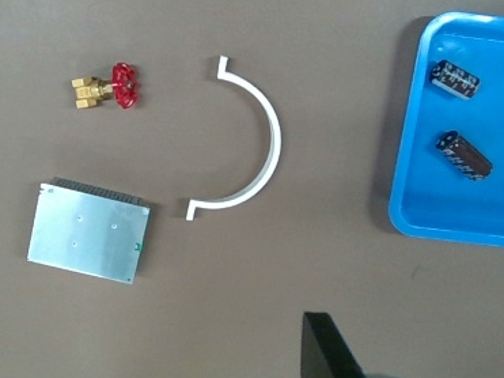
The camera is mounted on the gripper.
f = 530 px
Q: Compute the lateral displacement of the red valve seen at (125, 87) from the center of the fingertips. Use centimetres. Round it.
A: Left: 5 cm.
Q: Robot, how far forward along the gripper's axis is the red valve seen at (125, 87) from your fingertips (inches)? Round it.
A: 17 in.
